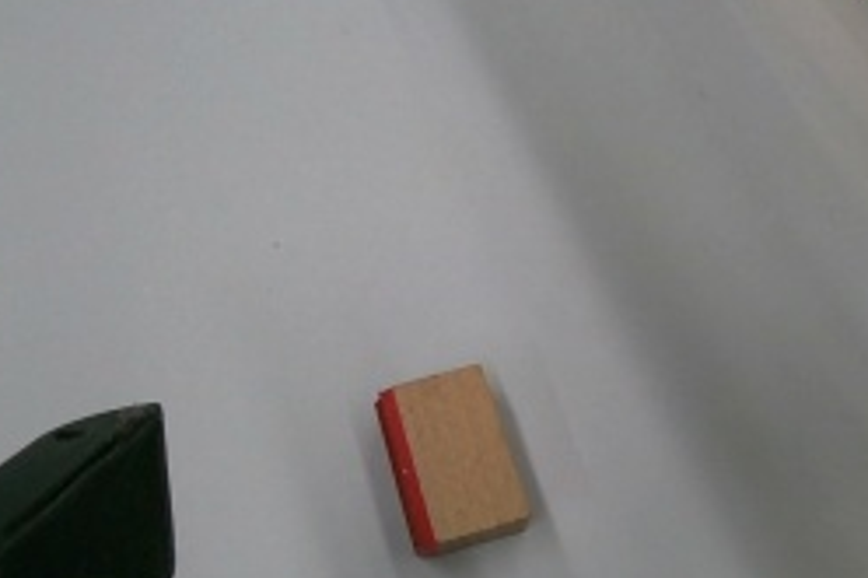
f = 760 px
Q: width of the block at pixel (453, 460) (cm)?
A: 2.5 cm
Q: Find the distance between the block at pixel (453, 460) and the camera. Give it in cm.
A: 15.7 cm
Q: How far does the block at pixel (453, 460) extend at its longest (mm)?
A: 36 mm
